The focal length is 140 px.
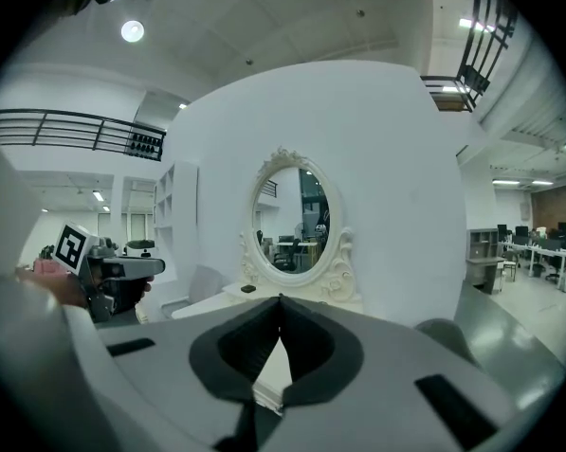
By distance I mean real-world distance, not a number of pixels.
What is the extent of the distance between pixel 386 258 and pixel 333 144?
559mm

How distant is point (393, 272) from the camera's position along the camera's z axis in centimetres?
48.6

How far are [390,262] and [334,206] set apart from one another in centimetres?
33.5

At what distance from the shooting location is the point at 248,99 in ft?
3.084

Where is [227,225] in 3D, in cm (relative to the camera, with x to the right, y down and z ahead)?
(-41.3, -0.8, 101.4)

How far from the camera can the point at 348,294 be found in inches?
21.76

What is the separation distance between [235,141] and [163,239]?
1563 mm

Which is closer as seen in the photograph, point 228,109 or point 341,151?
point 341,151

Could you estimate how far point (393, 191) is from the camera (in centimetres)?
49.1

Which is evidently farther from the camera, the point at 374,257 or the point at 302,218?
the point at 302,218

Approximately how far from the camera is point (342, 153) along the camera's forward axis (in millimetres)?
589

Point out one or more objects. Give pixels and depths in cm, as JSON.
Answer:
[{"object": "curved white wall", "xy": [394, 176], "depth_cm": 48.7}]

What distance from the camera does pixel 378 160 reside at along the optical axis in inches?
20.25

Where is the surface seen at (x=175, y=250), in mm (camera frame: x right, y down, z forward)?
(-1000, 228, 1141)

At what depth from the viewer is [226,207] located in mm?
1024

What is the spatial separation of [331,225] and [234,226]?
653mm

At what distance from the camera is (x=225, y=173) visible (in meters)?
1.046

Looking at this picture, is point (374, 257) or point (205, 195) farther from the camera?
point (205, 195)
